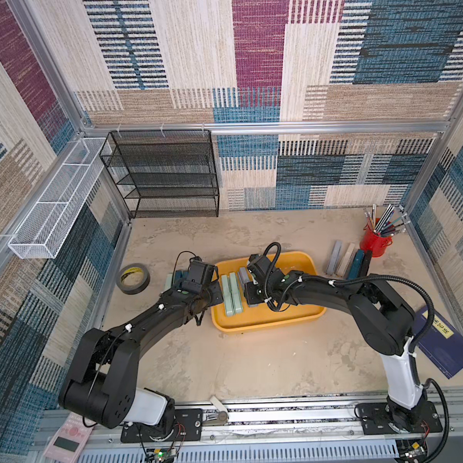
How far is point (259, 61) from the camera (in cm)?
81.6
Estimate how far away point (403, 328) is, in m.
0.54
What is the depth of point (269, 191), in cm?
119.7
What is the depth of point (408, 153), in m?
1.07
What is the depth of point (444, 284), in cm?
104.0
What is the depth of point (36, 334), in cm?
75.5
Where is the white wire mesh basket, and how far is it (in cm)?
(44, 230), 72.1 cm
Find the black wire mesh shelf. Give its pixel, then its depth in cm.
(156, 173), 111.0 cm
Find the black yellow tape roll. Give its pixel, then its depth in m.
(132, 279), 1.031 m
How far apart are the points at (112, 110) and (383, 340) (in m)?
0.98
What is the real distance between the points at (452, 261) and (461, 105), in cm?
49.6
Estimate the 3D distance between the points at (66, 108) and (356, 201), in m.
1.09
